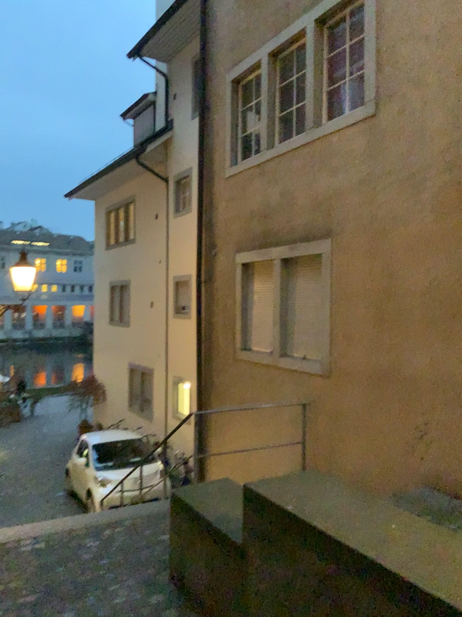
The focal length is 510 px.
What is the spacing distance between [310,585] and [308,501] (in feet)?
1.21

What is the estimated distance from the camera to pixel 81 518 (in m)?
4.80

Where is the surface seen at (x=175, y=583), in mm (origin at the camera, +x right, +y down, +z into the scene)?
(-379, 1962, 3568)

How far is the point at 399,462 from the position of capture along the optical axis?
481 cm

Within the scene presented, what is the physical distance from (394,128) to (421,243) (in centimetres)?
117

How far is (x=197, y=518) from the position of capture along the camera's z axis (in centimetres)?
340

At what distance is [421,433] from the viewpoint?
15.0ft

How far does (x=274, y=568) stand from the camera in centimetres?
260

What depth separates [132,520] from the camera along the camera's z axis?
4.70 m

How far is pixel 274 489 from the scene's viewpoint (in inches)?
108

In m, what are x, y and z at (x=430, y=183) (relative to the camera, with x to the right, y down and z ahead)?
(1.77, -1.05, 4.52)

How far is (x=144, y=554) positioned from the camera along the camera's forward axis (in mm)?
4020

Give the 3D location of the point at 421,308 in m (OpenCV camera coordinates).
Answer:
(1.72, 0.06, 4.60)

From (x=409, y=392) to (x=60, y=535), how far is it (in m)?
3.33

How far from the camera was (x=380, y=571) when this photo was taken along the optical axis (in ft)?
6.59
